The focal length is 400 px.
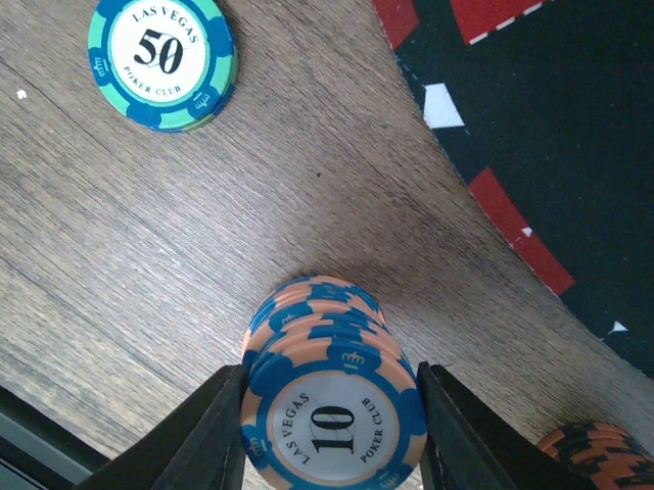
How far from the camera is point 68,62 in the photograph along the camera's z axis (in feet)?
0.379

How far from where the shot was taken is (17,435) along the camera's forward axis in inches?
5.58

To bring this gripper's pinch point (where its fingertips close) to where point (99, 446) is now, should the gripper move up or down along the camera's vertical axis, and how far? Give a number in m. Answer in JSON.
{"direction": "down", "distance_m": 0.038}

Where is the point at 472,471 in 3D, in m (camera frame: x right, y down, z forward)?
(0.023, 0.035, 0.062)

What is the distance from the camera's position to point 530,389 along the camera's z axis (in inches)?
5.07

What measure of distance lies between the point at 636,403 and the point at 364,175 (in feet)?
0.377

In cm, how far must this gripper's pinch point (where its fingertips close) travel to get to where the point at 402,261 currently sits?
4.6

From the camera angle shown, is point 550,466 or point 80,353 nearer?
point 550,466

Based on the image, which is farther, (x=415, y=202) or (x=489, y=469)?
(x=415, y=202)

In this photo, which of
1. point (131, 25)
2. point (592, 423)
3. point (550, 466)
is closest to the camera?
point (550, 466)

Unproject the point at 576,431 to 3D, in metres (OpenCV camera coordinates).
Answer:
(0.081, 0.060, 0.127)

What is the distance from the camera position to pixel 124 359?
0.442 ft

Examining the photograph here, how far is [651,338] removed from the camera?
0.393 ft

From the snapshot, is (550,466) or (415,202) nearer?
(550,466)

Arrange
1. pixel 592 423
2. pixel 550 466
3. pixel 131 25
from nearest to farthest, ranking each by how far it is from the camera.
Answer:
pixel 550 466 → pixel 131 25 → pixel 592 423

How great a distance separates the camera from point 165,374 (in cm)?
13.5

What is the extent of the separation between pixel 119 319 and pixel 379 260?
88 millimetres

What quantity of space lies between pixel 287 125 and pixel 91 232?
7.1 cm

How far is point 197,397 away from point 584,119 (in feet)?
0.391

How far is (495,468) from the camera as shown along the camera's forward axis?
0.054 m

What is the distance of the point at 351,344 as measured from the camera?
0.081 meters

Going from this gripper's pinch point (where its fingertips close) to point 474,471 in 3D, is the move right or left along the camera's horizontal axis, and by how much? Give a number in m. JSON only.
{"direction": "right", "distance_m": 0.021}

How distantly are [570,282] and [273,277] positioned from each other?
0.090 metres

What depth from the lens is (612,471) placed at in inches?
4.39

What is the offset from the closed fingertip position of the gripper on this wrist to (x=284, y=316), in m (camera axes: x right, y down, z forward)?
(-0.012, -0.016, 0.004)

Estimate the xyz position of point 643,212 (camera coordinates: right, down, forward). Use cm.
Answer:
(9.1, -0.9, 11.3)

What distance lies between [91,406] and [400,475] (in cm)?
11.3
